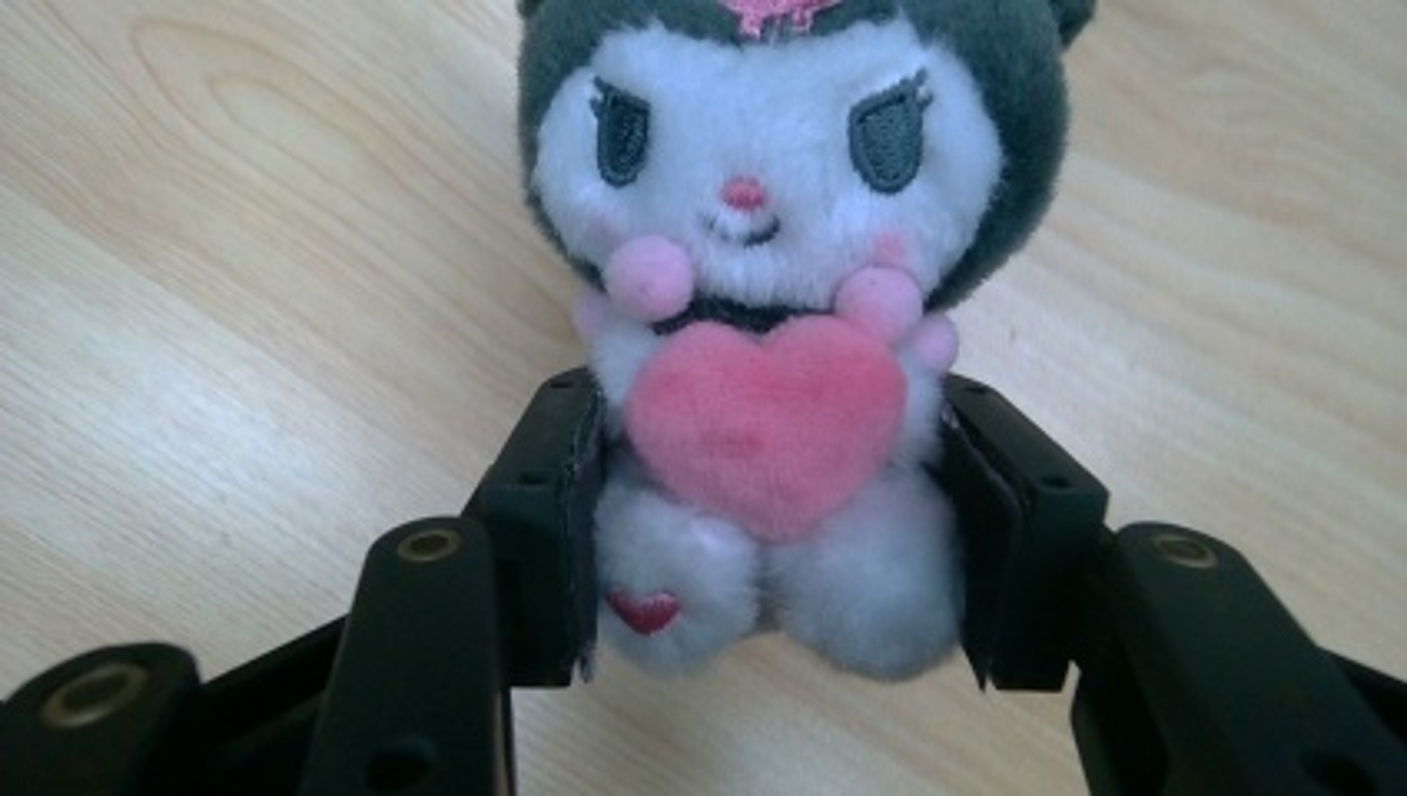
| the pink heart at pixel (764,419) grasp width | 1 inch |
